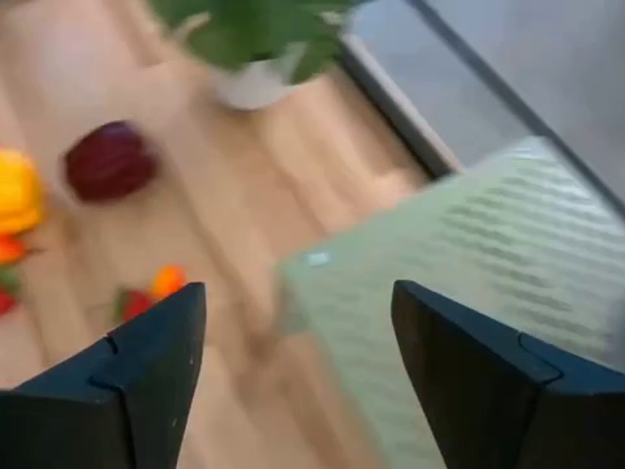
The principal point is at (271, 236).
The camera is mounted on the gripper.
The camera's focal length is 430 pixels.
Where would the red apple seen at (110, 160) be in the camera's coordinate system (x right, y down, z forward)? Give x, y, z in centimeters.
(-13.8, -6.2, 36.9)

